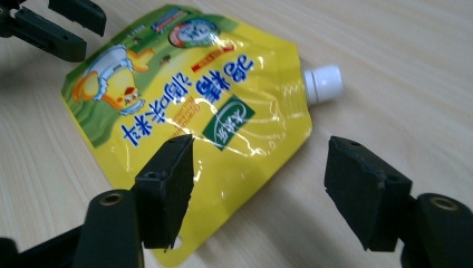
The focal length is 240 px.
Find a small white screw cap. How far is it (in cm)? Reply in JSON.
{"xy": [324, 84], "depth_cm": 15.0}
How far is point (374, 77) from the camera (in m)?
0.163
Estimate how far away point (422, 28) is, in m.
0.174
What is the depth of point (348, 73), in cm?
16.9
